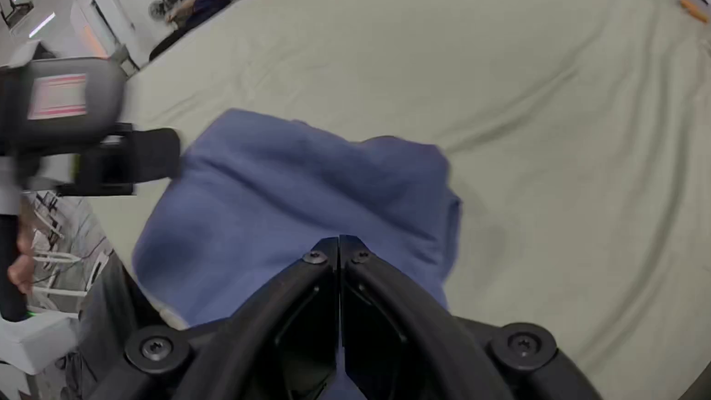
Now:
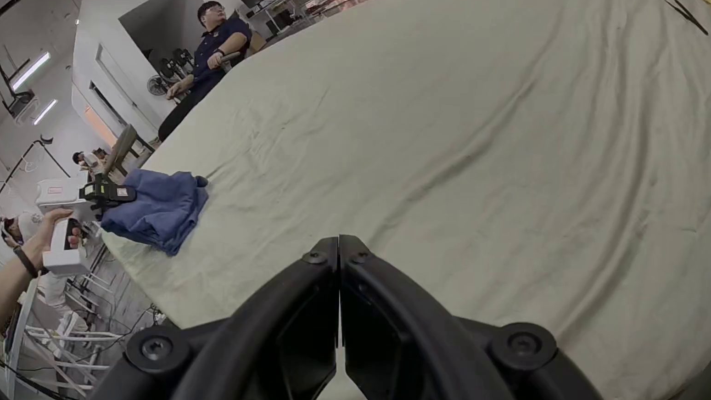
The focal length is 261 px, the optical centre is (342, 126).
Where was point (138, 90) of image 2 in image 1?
[139, 12]
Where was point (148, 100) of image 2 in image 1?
[147, 23]
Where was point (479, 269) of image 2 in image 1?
[504, 261]
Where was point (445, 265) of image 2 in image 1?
[463, 249]
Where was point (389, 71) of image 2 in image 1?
[414, 23]
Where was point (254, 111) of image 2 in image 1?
[254, 41]
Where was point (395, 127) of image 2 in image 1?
[416, 78]
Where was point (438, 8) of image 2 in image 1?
out of view
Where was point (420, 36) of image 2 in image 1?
out of view
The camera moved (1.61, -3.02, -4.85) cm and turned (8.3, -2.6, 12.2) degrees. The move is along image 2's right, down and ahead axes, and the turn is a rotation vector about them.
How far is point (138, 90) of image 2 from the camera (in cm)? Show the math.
In image 1: (139, 12)
Lens distortion: too large to triangulate
Depth ≈ 387.8 cm
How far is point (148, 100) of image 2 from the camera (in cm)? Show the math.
In image 1: (147, 23)
Lens distortion: too large to triangulate
Depth ≈ 401.5 cm
